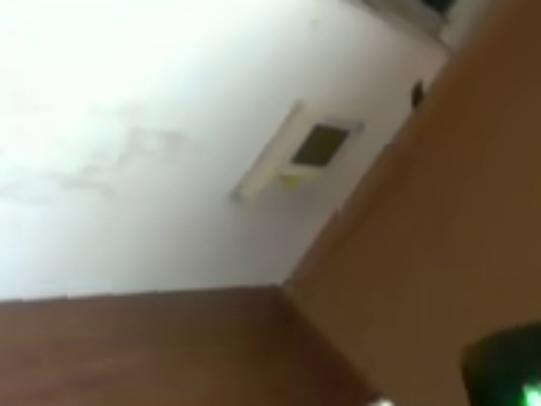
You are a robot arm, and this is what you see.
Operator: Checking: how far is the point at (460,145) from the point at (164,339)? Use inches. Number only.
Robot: 16.2
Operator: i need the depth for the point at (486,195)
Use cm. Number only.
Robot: 104.4
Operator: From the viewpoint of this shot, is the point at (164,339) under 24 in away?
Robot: no
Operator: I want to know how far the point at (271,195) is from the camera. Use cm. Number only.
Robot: 101.0
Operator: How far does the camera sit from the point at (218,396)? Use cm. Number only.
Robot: 89.4
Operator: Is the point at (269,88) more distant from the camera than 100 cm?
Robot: no
